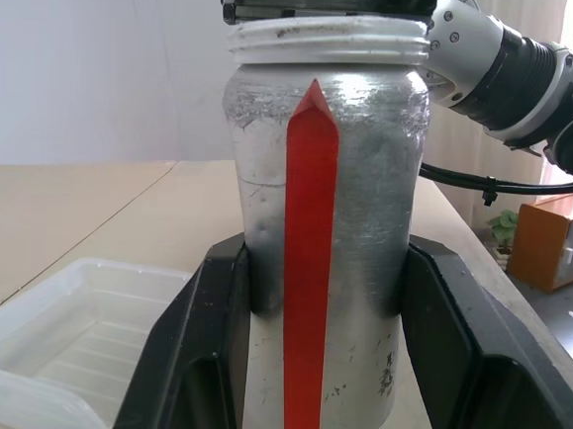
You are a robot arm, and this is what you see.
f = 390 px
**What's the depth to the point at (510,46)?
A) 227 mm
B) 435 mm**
A

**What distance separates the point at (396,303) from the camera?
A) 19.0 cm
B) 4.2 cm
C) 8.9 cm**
C

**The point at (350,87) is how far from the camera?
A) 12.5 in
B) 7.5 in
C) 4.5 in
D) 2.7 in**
D

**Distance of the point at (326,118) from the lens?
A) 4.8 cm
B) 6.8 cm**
B

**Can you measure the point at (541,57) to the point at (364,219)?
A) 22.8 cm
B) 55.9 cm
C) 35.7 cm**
A

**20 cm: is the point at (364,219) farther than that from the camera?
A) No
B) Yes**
A

